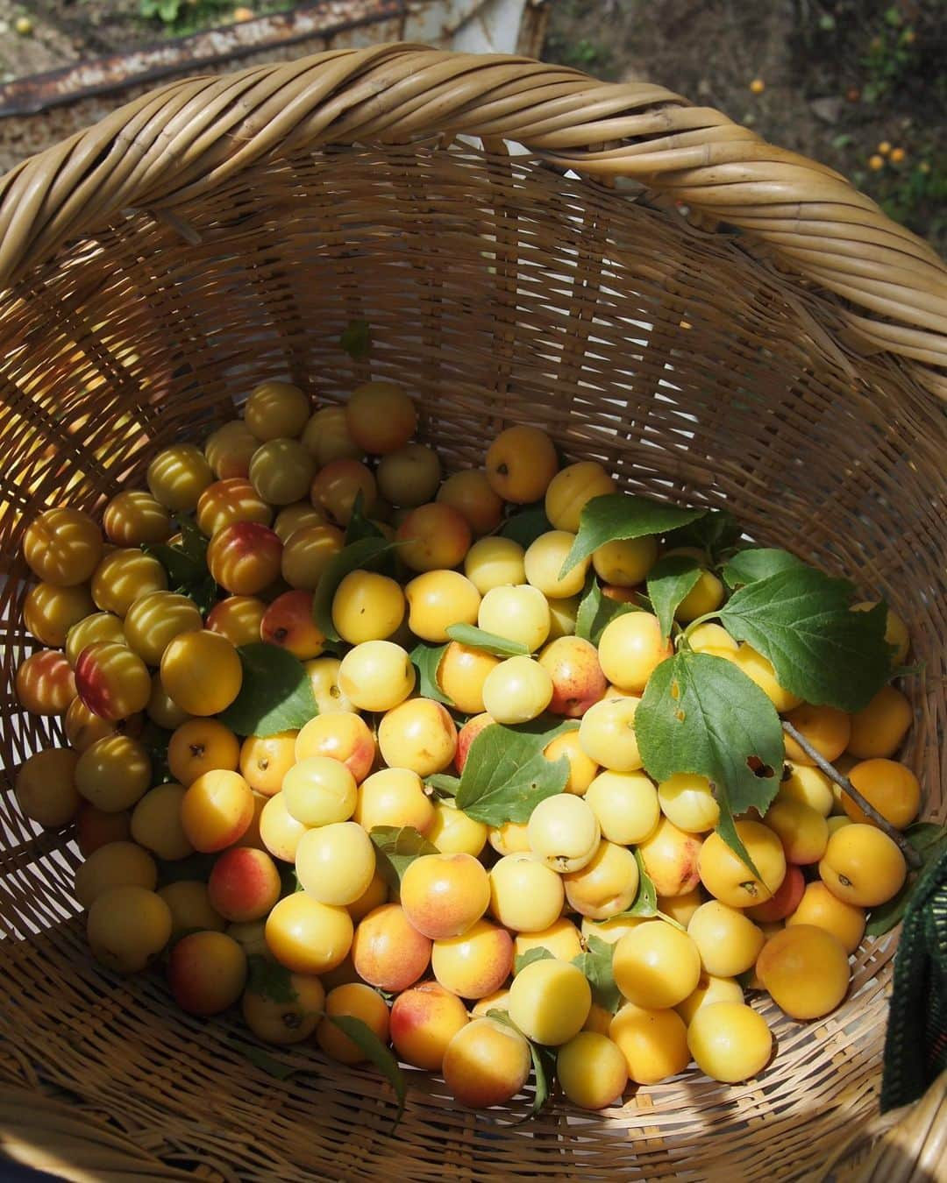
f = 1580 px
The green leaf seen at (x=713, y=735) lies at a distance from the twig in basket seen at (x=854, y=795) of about 55 mm.
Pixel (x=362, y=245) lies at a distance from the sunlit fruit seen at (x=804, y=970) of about 301 mm.
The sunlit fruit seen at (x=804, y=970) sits 503 mm from the camera.
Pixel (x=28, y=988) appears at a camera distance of 504 mm.
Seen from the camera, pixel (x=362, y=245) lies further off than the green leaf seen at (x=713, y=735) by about 79 mm.
